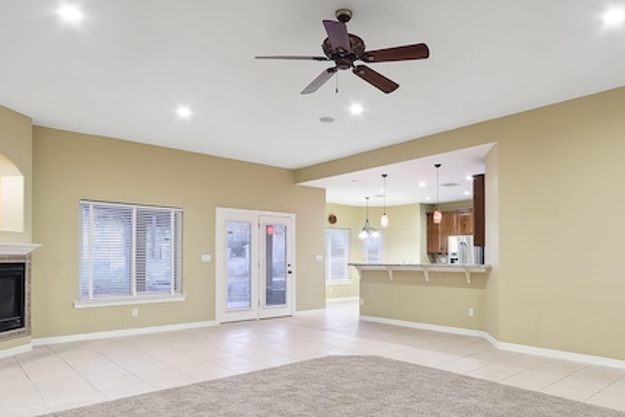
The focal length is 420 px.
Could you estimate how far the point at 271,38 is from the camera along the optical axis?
3.87 m

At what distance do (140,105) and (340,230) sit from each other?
769 centimetres

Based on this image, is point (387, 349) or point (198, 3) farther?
point (387, 349)

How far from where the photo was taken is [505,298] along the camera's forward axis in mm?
5186

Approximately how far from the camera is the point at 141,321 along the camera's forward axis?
722 centimetres

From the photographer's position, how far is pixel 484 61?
401 centimetres

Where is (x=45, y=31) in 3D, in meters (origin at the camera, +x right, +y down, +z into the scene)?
(-2.17, -1.44, 3.98)

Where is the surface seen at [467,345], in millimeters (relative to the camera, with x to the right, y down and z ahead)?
(2198, 1938, 5533)

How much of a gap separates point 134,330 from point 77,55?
14.5 ft

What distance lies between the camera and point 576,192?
4603 millimetres

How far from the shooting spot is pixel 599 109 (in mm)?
4478

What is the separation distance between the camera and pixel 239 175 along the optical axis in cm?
856

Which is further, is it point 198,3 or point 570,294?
point 570,294

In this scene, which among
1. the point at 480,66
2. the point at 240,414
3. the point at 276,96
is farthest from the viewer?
the point at 276,96

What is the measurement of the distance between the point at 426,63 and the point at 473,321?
4.07 m

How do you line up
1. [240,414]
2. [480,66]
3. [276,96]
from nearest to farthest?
[240,414] < [480,66] < [276,96]

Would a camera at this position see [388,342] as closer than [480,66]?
No

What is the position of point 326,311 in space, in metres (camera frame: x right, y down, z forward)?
(0.35, 2.43, 9.63)

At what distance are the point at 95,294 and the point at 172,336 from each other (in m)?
1.33

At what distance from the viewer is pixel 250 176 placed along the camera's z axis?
343 inches

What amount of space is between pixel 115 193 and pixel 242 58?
4.01 m

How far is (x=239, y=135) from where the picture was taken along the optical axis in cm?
691

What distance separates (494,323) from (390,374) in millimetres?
2071
